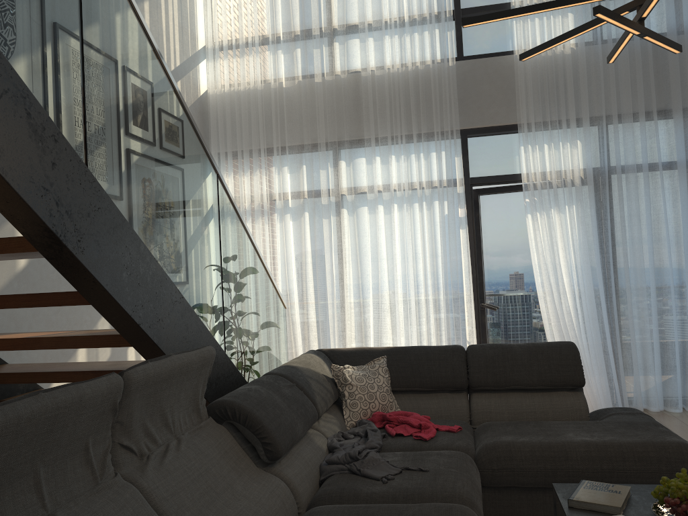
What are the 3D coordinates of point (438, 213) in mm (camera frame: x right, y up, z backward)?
(841, 398, -5306)

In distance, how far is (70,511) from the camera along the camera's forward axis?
56.3 inches

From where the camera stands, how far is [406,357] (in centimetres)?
364

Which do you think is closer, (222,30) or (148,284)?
(148,284)

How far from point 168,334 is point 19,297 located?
0.53 m

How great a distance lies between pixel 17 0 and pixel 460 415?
2.85 metres

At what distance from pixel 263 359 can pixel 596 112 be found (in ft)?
11.3

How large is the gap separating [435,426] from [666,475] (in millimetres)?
1038

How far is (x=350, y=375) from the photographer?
338 centimetres

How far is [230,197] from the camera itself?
3051mm

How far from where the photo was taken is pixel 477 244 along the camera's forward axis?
553 centimetres

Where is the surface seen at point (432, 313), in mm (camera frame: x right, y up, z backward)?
(764, -480, -5156)

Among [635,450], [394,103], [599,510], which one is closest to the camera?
[599,510]

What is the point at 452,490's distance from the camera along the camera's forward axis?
86.6 inches

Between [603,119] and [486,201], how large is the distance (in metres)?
1.21

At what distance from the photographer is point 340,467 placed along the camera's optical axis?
2503 millimetres

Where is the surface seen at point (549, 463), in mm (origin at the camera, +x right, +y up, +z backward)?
(924, -924, -2681)

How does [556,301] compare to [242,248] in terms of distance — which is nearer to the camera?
[242,248]

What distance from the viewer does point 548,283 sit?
4832 millimetres

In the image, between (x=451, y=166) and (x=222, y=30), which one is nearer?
(x=451, y=166)

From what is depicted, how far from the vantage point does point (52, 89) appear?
68.3 inches

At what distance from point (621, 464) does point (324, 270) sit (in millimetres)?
3247

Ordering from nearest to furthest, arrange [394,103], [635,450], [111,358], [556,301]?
[635,450]
[111,358]
[556,301]
[394,103]
